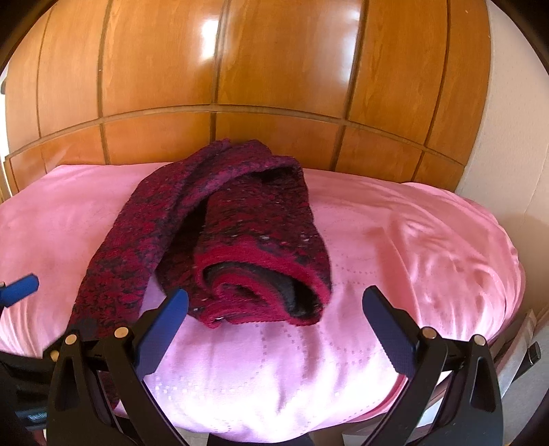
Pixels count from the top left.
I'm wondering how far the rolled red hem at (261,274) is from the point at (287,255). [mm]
22 mm
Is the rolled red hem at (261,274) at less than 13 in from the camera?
yes
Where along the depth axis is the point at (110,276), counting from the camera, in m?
0.168 m
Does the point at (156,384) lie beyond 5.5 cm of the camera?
yes
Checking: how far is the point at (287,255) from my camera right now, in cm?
14.7 cm
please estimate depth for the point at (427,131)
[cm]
49.3 cm
